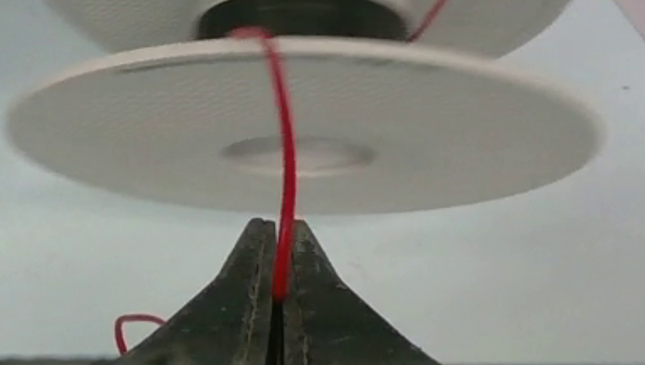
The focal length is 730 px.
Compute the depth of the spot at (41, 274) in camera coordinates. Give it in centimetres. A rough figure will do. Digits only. 40
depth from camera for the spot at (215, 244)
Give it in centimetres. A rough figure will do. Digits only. 44
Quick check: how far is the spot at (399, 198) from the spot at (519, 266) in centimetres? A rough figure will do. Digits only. 24
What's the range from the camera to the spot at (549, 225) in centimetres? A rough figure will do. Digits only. 54
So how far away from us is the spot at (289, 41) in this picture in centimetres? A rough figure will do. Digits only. 17
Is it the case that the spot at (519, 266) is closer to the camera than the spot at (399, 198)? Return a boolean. False
